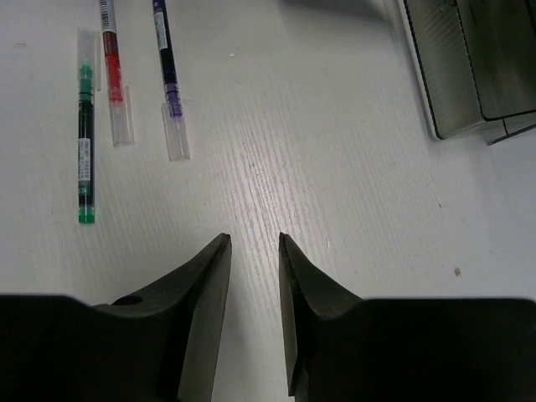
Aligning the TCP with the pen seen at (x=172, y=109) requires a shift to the left.
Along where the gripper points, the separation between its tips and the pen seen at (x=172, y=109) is 12 centimeters.
